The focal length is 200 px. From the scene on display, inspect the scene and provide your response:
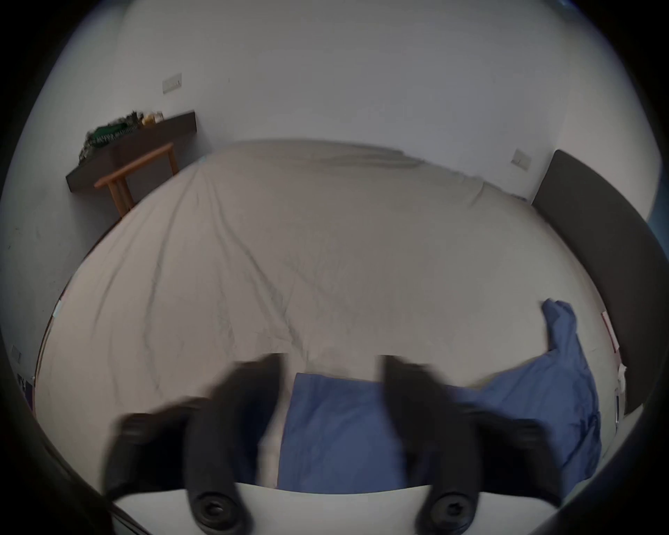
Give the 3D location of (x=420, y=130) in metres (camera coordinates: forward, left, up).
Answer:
(0.786, -0.431, 0.698)

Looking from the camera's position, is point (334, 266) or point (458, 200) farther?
point (458, 200)

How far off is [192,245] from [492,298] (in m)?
0.56

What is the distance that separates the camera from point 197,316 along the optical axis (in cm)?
21.7

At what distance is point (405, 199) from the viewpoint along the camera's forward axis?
493 mm

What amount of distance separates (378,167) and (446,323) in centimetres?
60.5

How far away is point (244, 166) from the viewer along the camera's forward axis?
1.894 ft

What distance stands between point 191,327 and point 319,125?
3.336 ft

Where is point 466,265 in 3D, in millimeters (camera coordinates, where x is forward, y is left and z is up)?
(338, -262, 7)

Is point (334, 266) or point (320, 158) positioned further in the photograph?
point (320, 158)

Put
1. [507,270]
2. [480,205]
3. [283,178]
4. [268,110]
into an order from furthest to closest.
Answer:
[268,110]
[480,205]
[283,178]
[507,270]

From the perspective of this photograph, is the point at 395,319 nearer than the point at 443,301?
Yes

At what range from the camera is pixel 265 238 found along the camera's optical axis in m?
0.33

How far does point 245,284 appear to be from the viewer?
0.26 m

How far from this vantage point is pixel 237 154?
679 millimetres

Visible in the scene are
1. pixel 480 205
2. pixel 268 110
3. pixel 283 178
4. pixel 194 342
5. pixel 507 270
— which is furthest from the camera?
pixel 268 110

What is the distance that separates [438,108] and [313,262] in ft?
3.35

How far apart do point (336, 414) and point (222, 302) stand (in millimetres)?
196

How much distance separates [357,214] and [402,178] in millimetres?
333

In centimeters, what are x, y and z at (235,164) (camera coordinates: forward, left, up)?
(58.9, 35.4, 37.0)

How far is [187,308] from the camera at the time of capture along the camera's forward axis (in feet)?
0.72

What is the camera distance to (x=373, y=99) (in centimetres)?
70.5

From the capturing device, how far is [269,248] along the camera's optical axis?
314 millimetres
